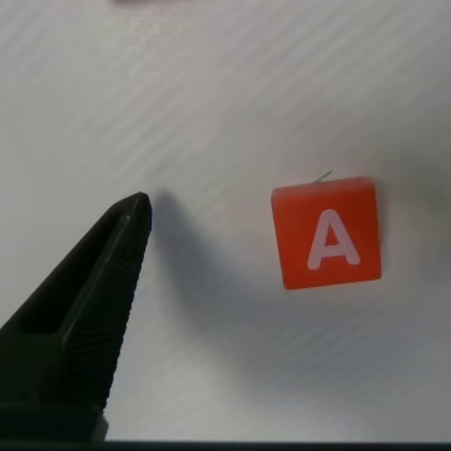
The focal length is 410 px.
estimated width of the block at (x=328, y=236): 1.2 inches
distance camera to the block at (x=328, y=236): 4.7 inches
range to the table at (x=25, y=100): 4.9 inches
